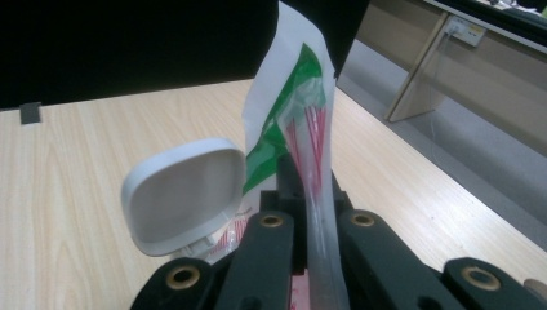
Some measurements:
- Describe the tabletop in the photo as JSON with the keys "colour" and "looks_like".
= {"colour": "light beige", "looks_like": "wood"}
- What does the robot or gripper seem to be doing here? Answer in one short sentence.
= It seems to be gripping a plastic packet above a table.
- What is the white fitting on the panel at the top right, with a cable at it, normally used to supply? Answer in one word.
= Electricity
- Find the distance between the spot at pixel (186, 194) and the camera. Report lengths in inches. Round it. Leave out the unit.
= 6
